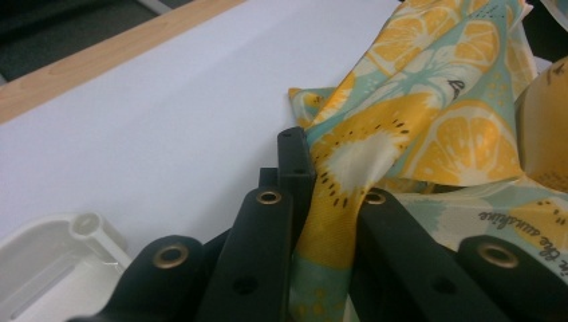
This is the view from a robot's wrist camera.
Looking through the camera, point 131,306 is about 1.9 in away.
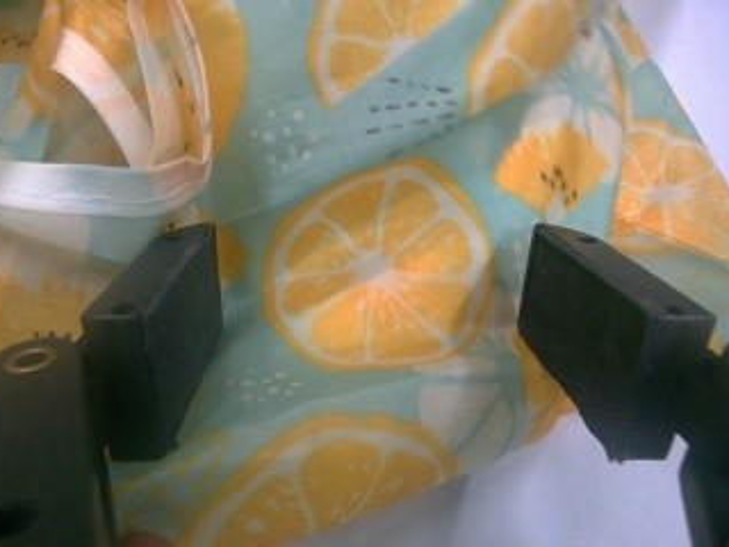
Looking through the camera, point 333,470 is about 3.3 in away.
